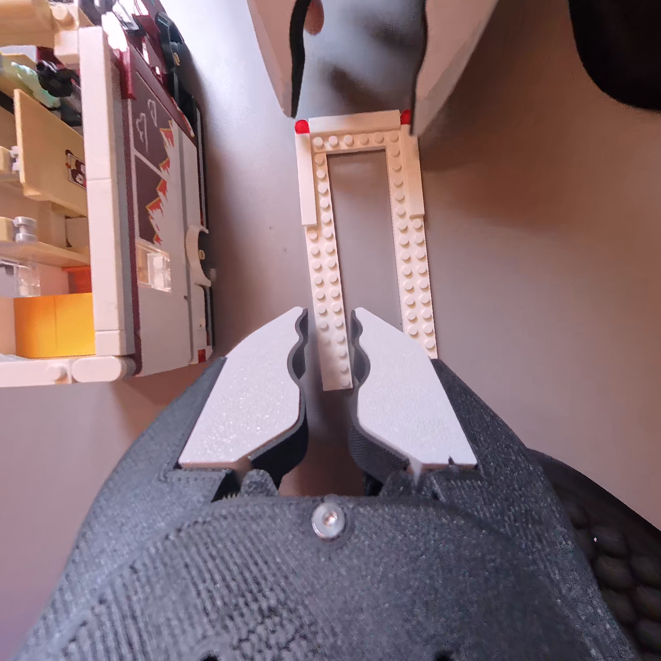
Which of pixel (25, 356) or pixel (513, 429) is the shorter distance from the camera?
pixel (25, 356)
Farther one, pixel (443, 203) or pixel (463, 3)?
pixel (443, 203)
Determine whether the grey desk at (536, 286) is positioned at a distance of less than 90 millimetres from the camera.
no
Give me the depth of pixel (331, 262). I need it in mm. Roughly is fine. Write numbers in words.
one hundred fifty millimetres
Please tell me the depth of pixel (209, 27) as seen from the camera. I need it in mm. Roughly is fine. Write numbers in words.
one hundred fifty-six millimetres
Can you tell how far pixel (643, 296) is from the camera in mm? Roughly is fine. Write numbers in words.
one hundred forty-nine millimetres
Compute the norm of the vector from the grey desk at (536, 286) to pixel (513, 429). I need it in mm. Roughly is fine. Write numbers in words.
seventy-nine millimetres
